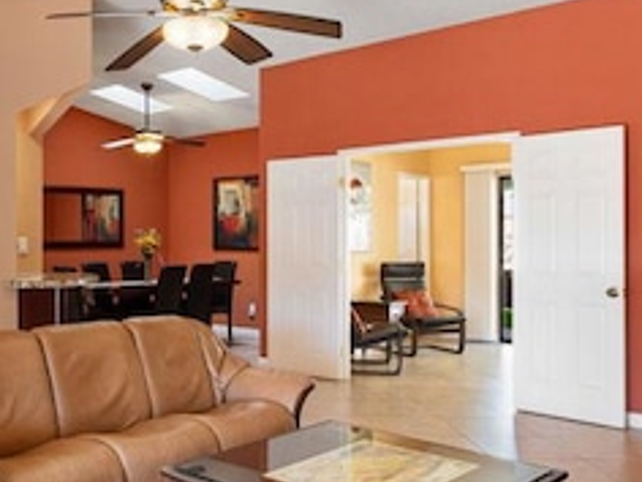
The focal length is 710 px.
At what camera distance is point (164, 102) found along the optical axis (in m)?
9.11

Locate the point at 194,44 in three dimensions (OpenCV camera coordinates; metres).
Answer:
(-0.65, -0.98, 3.49)

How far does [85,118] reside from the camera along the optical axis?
32.2 feet

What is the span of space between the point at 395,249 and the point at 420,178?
1.04 meters

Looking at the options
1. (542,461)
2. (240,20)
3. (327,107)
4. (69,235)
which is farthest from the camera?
(69,235)

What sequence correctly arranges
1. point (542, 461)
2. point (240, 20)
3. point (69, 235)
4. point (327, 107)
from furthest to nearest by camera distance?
point (69, 235), point (327, 107), point (542, 461), point (240, 20)

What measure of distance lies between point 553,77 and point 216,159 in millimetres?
5626

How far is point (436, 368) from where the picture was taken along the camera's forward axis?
24.7ft

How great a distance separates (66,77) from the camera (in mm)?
4686

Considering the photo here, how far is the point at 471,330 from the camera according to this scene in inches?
371

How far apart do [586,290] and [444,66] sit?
80.3 inches

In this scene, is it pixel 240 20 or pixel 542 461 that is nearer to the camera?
pixel 240 20

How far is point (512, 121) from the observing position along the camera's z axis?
5.77 meters

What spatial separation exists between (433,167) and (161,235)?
411cm

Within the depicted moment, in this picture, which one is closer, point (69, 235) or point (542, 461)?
point (542, 461)

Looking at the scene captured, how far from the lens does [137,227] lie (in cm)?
1043

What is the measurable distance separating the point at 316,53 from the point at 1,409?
4.72 meters

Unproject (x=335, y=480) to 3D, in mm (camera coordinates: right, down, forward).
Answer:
(23, 792, 2423)

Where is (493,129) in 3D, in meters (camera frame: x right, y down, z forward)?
(1.24, -0.86, 5.83)

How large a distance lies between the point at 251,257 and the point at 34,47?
563 cm

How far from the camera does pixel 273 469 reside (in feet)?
8.20

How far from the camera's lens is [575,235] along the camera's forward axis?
551 centimetres
